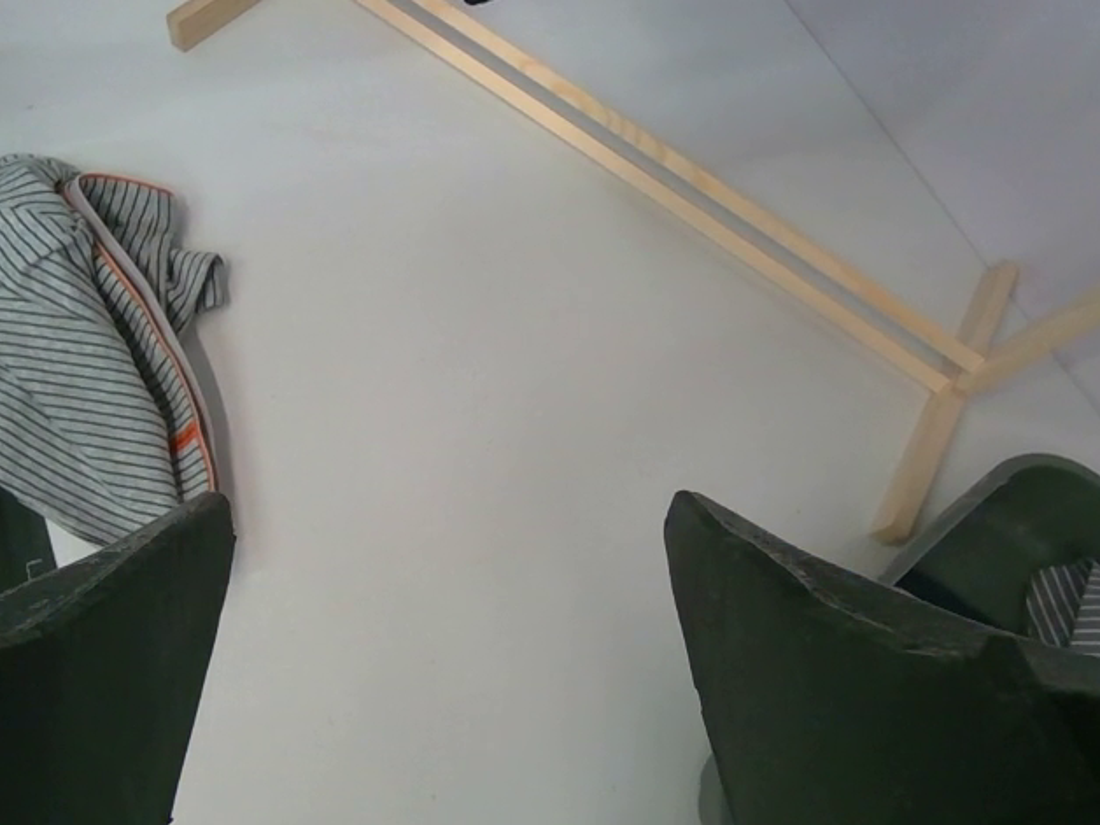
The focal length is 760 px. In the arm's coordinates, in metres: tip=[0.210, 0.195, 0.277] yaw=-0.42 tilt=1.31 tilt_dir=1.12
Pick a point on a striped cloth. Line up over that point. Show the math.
Striped cloth: pixel (51, 386)
Where the gripper would land: (383, 659)
Error right in the image ~ -0.182 m
Error up in the image ~ 0.131 m
Image right, in the arm's axes = (cos(yaw), sin(yaw)) = (cos(-0.42), sin(-0.42)) = (0.913, -0.408)
Image up, in the arm's axes = (-sin(yaw), cos(yaw)) = (0.408, 0.913)
Move = error right * image right + error up * image up = -0.182 * (0.913, -0.408) + 0.131 * (0.408, 0.913) = (-0.113, 0.194) m
New position = tip + move = (0.210, 0.195) + (-0.113, 0.194) = (0.097, 0.389) m
Distance to move = sqrt((-0.113)**2 + 0.194**2) = 0.225 m
Lined up before the move (within 0.02 m)? 0.225 >= 0.02, so no
